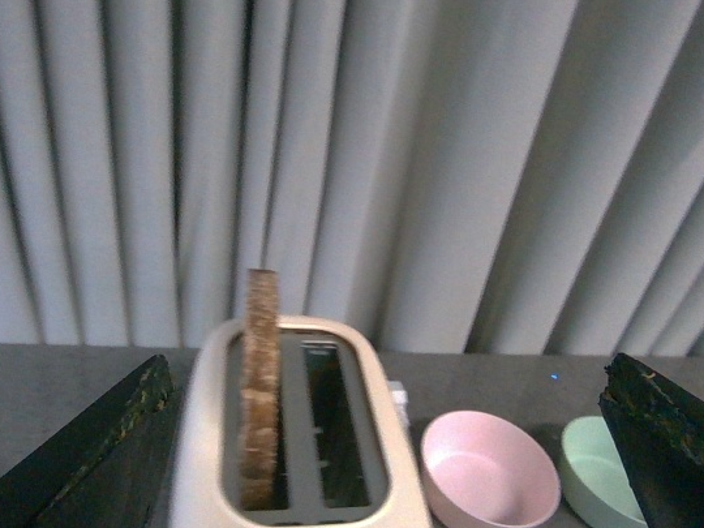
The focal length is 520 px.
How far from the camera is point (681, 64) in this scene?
0.513m

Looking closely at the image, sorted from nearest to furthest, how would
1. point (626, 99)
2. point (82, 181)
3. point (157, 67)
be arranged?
point (157, 67), point (82, 181), point (626, 99)

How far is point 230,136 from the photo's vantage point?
0.460 meters

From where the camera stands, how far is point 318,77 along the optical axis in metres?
0.428

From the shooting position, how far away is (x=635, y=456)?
0.091 m

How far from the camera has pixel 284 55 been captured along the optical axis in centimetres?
42.4

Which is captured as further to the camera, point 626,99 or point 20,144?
point 626,99

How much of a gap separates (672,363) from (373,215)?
507 mm

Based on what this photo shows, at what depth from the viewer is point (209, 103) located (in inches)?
17.06

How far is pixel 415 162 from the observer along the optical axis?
548mm

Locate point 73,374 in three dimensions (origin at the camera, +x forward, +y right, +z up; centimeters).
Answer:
(52.0, -28.4, -11.3)

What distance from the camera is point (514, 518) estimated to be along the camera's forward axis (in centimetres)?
45.3

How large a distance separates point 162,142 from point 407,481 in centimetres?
33.7

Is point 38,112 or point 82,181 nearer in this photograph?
point 38,112

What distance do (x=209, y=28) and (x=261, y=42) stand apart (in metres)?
0.042

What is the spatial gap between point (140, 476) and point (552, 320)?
2.109 ft

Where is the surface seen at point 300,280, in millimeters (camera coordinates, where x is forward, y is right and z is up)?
(548, -54, -18)

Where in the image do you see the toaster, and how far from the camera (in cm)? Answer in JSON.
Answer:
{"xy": [296, 453], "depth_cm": 29.0}
